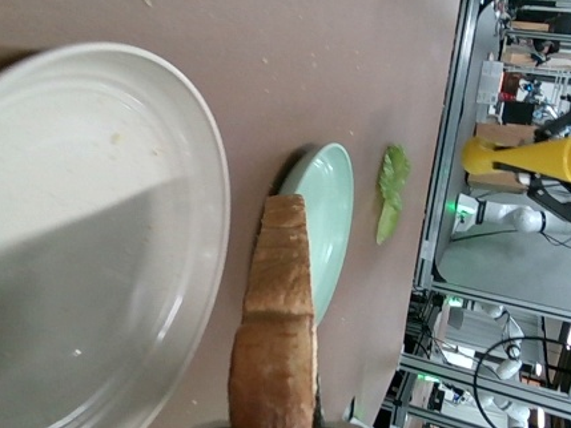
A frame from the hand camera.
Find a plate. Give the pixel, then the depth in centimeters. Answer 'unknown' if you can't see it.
(45,266), 22.2 centimetres

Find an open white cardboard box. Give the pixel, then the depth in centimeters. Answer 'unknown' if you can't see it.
unknown

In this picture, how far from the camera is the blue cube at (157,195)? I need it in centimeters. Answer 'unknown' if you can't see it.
unknown

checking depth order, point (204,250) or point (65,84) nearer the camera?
Point (65,84).

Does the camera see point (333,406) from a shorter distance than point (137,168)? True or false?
False.

